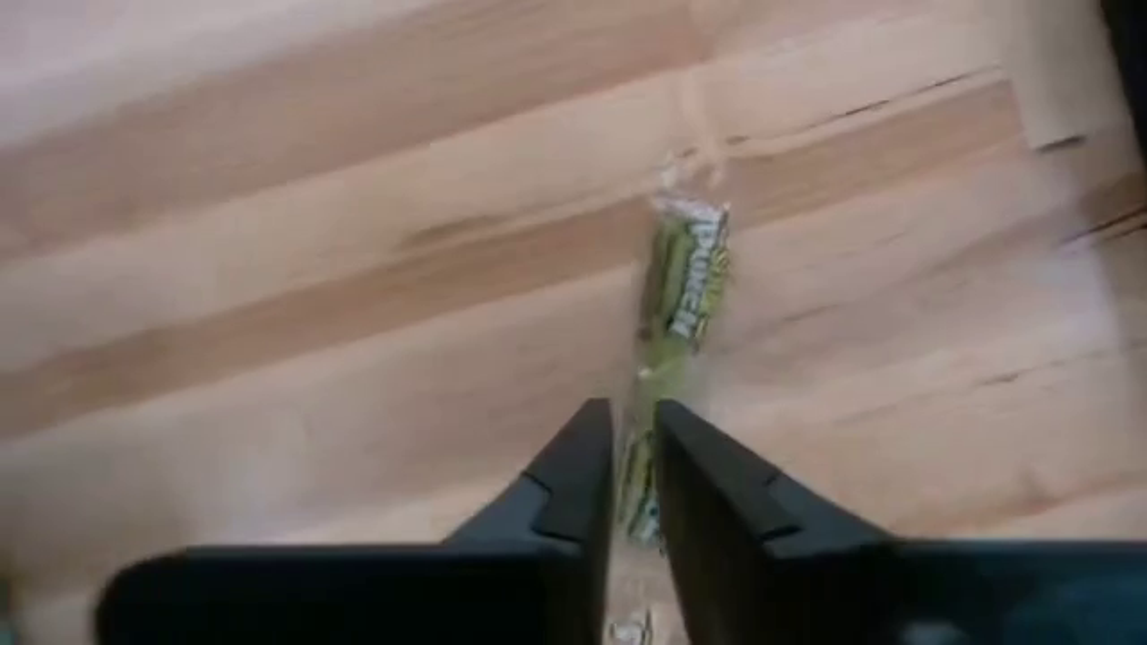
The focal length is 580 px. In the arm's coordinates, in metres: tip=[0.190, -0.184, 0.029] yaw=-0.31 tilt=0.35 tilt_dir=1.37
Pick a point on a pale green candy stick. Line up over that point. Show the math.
Pale green candy stick: at (681, 294)
Where the gripper would land: (631, 388)
Error right in the picture ≈ 0.013 m
Error up in the picture ≈ 0.025 m
Picture right, in the arm's axes = (cos(yaw), sin(yaw)) = (cos(-0.31), sin(-0.31)) = (0.952, -0.305)
Picture up, in the arm's axes = (-sin(yaw), cos(yaw)) = (0.305, 0.952)
Move = error right × picture right + error up × picture up = 0.013 × (0.952, -0.305) + 0.025 × (0.305, 0.952) = (0.020, 0.020) m
New position = tip + move = (0.190, -0.184) + (0.020, 0.020) = (0.210, -0.164) m
Distance to move = √(0.020² + 0.020²) = 0.028 m
Lined up already (within 0.02 m)? 0.028 ≥ 0.02, so no
